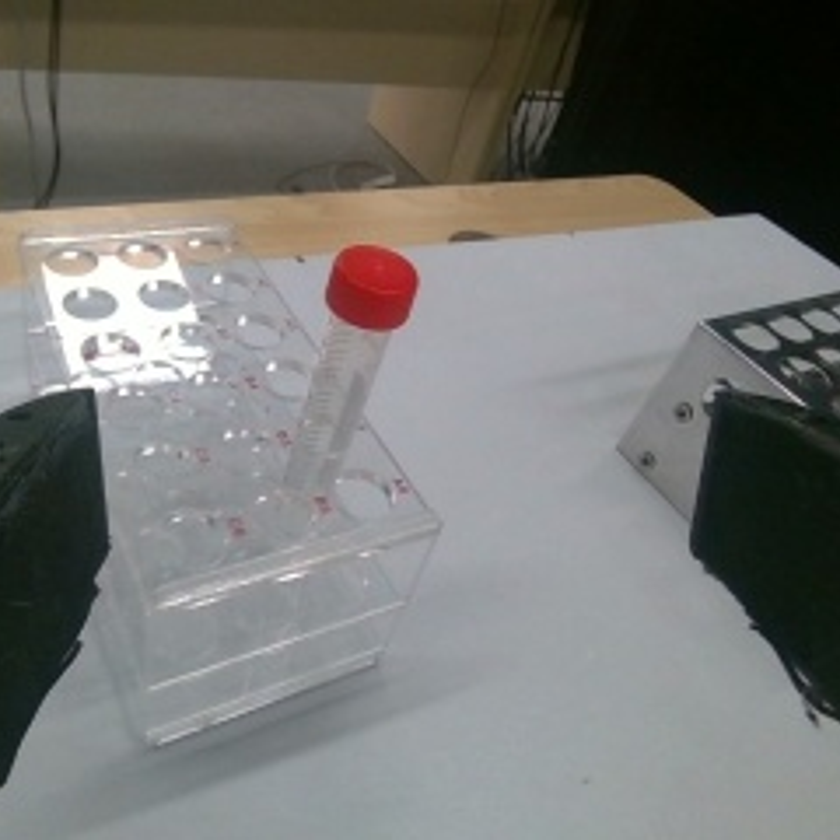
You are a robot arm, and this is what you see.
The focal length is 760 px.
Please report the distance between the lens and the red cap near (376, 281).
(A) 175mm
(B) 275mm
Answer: (A) 175mm
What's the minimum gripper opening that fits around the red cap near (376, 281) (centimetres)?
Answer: 1.9cm.
